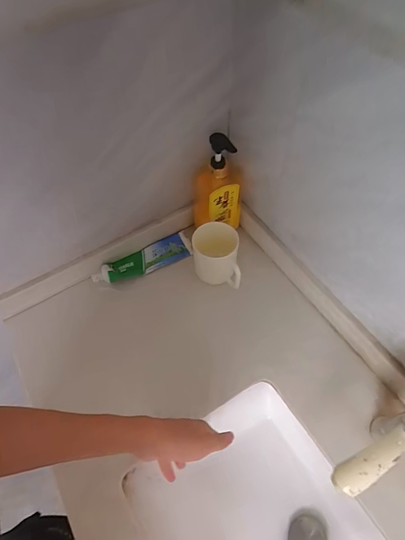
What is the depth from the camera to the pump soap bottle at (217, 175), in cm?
59.7
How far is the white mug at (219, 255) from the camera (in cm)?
57.7
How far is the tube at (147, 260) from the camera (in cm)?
63.2
